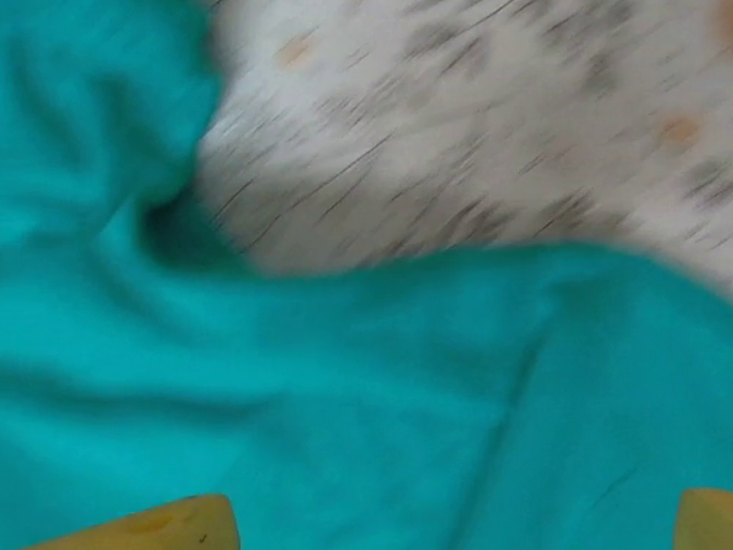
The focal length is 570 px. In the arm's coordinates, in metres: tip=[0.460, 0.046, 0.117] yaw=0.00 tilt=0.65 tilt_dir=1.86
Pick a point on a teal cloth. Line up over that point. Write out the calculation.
Teal cloth: at (455, 444)
Spot straight below the gripper: (517, 460)
Offset right in the image ≈ -0.021 m
Offset up in the image ≈ 0.006 m
Image right, in the arm's axes = (cos(yaw), sin(yaw)) = (cos(0.00), sin(0.00)) = (1.000, 0.000)
Image up, in the arm's axes = (-sin(yaw), cos(yaw)) = (0.000, 1.000)
Move = offset right * image right + offset up * image up = -0.021 * (1.000, 0.000) + 0.006 * (0.000, 1.000) = (-0.021, 0.006) m
New position = tip + move = (0.460, 0.046) + (-0.021, 0.006) = (0.439, 0.052) m
Length of the move = sqrt((-0.021)^2 + 0.006^2) = 0.022 m
Lined up already (within 0.02 m)? 0.022 >= 0.02, so no
